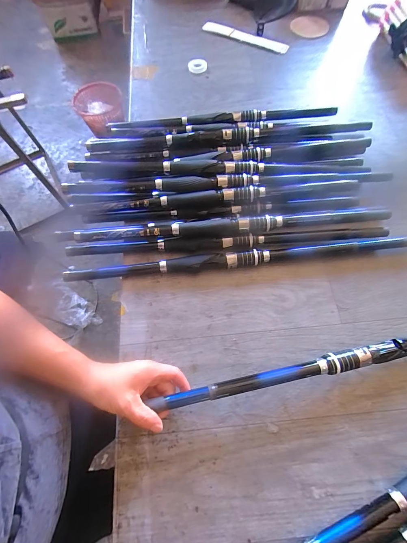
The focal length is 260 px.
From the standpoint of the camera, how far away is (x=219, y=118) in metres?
0.570

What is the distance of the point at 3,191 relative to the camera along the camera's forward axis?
4.931ft

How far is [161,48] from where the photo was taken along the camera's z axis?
0.705 metres

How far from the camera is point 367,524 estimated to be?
0.305 metres

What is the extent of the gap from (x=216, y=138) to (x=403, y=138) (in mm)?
425

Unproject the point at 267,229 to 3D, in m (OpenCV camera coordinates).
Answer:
(0.112, -0.074, 0.447)

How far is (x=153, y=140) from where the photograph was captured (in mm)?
532

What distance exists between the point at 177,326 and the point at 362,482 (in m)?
0.323

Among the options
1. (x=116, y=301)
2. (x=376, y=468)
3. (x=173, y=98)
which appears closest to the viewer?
(x=376, y=468)

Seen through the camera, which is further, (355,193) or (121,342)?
(355,193)

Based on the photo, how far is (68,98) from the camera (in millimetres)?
1778

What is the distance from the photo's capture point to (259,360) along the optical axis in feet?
1.299

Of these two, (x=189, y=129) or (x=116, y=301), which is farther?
(x=116, y=301)

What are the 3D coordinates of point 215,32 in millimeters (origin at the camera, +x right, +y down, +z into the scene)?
(33, -688, 735)

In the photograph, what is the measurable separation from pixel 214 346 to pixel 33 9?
280.8 centimetres

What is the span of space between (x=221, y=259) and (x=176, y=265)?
0.257 feet

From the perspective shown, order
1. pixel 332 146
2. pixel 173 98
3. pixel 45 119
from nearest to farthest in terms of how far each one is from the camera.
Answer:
1. pixel 332 146
2. pixel 173 98
3. pixel 45 119

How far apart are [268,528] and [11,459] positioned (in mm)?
310

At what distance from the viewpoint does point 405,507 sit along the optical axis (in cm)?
30.5

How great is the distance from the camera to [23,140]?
159.4 cm

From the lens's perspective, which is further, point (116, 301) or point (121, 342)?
point (116, 301)

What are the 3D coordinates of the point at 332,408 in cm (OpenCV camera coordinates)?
(18.5, 19.7, 36.8)

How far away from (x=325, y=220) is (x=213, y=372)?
1.043 feet
